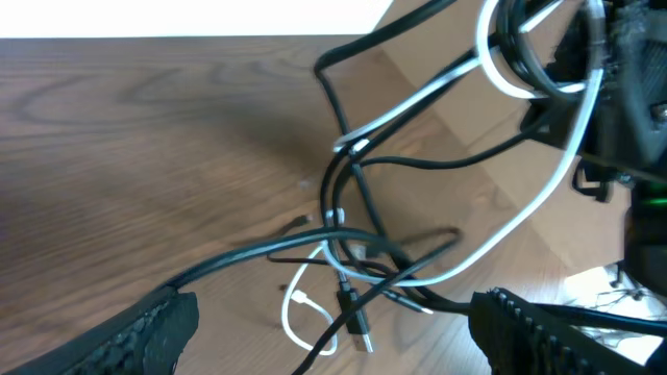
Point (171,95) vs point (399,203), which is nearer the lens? Of the two, point (171,95) and point (399,203), the one nearest the camera is point (171,95).
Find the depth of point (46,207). The depth of point (46,207) is 31.4 centimetres.
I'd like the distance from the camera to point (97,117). Point (97,117) sits 38.8 centimetres from the camera.
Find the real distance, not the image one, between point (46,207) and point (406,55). The actual distance between point (46,207) and point (406,55) is close to 82.4 centimetres.
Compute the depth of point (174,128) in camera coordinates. Point (174,128) has a depth from the camera of 43.6 centimetres.
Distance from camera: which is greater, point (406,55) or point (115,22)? Of point (406,55) and point (115,22), the camera is farther from point (406,55).
